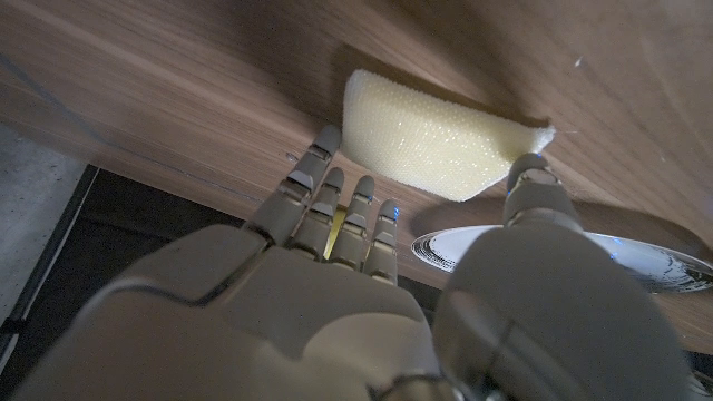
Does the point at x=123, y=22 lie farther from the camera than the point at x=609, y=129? Yes.
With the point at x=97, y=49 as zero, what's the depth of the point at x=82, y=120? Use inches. 5.2
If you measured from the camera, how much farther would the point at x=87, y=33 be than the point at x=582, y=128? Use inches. 1.5
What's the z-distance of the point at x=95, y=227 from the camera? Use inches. 20.7
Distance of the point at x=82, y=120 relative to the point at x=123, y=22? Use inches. 10.0
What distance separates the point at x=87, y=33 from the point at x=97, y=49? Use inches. 0.5
